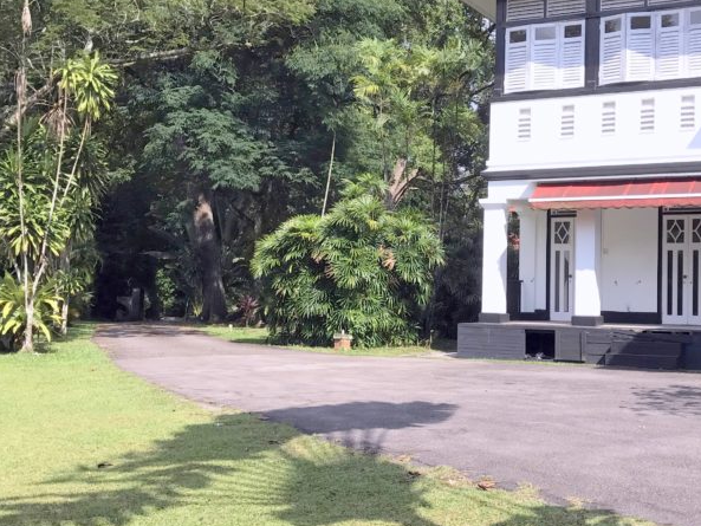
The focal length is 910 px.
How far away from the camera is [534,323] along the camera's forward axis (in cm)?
1739

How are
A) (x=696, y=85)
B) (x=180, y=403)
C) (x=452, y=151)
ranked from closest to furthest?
(x=180, y=403) < (x=696, y=85) < (x=452, y=151)

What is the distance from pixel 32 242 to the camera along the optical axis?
662 inches

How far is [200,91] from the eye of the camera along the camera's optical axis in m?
23.5

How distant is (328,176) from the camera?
24.1 meters

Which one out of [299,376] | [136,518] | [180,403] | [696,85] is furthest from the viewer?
[696,85]

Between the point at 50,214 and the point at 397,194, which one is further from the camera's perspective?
the point at 397,194

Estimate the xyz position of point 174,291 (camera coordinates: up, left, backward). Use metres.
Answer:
(-1.01, 6.17, -32.65)

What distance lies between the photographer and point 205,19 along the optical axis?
73.6 feet

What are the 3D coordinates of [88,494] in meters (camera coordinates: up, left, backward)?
(-1.47, 1.65, -5.89)

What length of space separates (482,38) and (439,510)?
2368cm

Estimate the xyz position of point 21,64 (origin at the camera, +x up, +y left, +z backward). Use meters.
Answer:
(3.62, 5.97, -17.20)

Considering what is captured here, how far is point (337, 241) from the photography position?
18.6m

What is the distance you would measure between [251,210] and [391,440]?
2205cm

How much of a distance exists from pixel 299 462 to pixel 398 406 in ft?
10.2

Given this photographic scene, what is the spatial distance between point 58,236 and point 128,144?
11.7m

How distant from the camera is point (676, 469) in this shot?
20.8ft

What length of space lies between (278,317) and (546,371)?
7.22 meters

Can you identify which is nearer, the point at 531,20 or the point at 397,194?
the point at 531,20

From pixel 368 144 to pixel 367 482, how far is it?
65.4 ft

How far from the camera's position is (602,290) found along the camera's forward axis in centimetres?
1797

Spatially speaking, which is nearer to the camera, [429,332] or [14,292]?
[14,292]

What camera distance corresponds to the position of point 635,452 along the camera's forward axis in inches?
277
